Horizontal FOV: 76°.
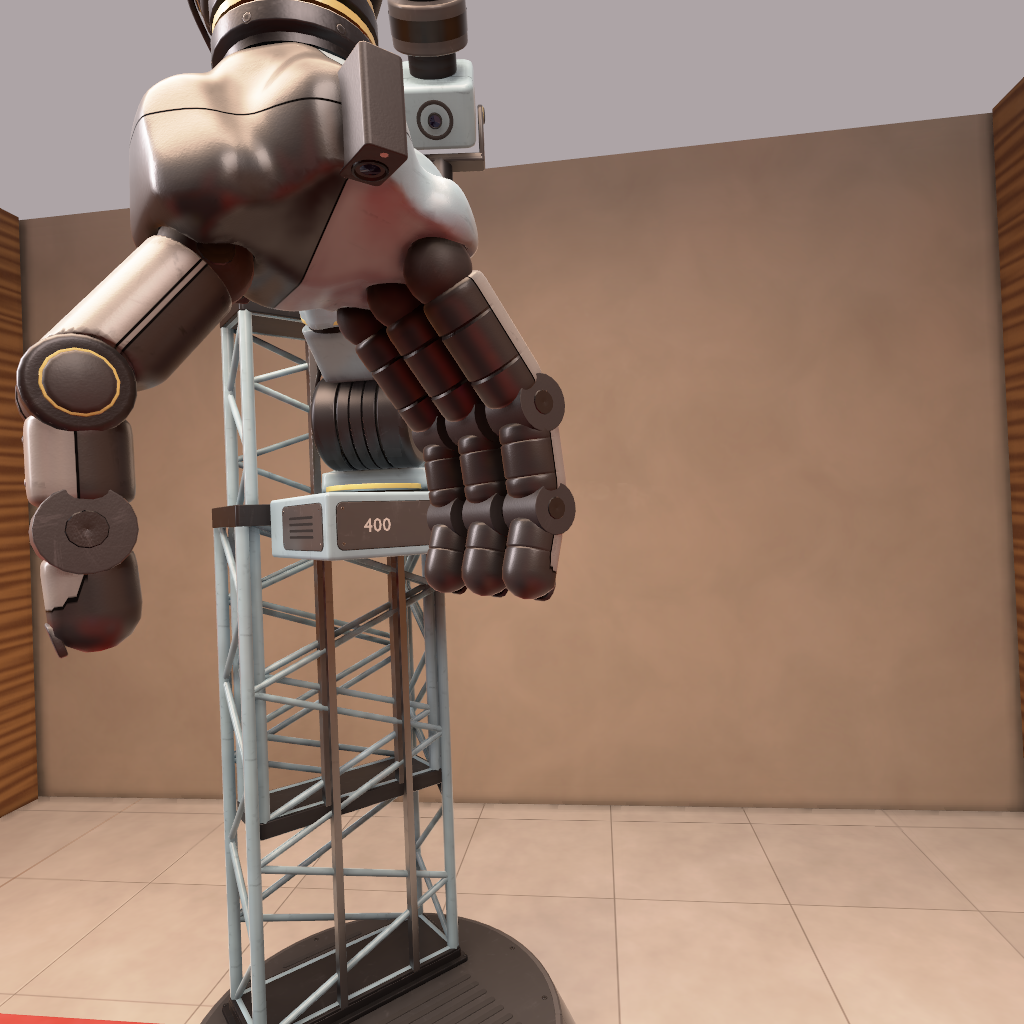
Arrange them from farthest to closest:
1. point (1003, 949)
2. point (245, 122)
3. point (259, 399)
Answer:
point (259, 399) → point (1003, 949) → point (245, 122)

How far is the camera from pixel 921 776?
2.190 meters

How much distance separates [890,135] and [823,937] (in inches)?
95.51

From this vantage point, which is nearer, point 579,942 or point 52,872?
point 579,942

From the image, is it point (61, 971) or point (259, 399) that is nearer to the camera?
point (61, 971)

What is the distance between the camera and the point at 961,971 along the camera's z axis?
1.434m

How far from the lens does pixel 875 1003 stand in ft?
4.437

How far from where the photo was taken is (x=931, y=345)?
2192 mm

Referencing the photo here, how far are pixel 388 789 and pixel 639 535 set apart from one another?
1.480m

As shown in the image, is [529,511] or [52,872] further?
[52,872]

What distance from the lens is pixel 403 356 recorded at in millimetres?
287

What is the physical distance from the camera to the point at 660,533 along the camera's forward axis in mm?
2304

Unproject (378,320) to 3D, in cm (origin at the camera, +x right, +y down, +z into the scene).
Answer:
(-5.4, -7.8, 26.7)

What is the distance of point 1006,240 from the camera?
210.7 centimetres

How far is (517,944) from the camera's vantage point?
112.2 centimetres

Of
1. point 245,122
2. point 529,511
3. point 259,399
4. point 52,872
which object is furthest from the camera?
point 259,399

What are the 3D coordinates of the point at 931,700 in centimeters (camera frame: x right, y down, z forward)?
(139.4, 62.6, 218.7)

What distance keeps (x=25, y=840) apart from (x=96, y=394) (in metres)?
2.808

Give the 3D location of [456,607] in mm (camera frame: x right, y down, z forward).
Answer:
(-202, 348, 2397)

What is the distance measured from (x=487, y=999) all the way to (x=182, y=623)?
1.998m

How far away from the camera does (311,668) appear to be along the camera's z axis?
8.096ft

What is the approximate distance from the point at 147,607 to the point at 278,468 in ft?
2.486

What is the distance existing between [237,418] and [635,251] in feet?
5.828
